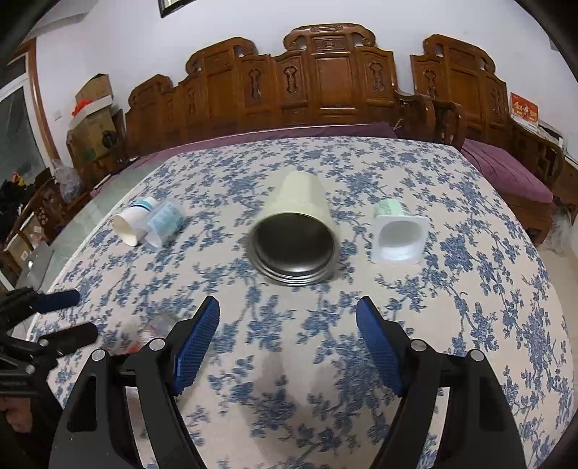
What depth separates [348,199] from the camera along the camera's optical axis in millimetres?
344

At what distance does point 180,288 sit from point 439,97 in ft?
4.751

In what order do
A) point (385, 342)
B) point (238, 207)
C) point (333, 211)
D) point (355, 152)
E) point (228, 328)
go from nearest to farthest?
point (385, 342) → point (228, 328) → point (333, 211) → point (238, 207) → point (355, 152)

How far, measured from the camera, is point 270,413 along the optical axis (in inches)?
5.65

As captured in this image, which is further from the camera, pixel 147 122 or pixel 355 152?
pixel 147 122

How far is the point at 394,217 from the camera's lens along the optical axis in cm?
21.1

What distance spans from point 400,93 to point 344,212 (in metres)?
0.879

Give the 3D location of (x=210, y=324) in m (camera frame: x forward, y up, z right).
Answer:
(0.098, -0.040, -0.038)

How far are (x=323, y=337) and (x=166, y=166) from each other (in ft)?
2.444

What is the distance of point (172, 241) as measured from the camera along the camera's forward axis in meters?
0.333

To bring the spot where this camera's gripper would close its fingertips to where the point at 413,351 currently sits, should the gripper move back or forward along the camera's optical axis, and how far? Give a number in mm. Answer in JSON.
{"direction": "back", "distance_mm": 65}

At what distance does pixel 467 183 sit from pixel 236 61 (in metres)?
1.396

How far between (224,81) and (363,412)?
1593 mm

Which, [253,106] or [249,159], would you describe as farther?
[253,106]

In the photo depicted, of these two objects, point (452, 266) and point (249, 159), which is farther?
point (249, 159)

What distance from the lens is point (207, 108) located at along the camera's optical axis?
1.222m

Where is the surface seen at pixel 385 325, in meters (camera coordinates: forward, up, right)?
(0.082, -0.034, 0.041)

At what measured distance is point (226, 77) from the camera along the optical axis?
1.085 meters

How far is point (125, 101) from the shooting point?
130.6 centimetres

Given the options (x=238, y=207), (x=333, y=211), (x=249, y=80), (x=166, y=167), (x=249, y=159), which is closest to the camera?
(x=333, y=211)

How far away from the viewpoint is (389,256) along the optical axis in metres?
0.238

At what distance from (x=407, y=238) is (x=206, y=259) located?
0.256 m

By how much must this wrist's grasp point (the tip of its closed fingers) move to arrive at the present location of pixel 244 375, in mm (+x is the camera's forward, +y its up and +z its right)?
(43, -83, -41)

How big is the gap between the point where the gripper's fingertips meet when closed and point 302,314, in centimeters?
9.0

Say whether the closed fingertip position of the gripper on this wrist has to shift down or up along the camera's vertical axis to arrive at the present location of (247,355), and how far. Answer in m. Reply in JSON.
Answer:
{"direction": "down", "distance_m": 0.069}

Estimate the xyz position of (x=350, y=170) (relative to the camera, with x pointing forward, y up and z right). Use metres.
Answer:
(0.418, 0.145, 0.125)

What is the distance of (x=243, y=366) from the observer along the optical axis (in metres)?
0.179
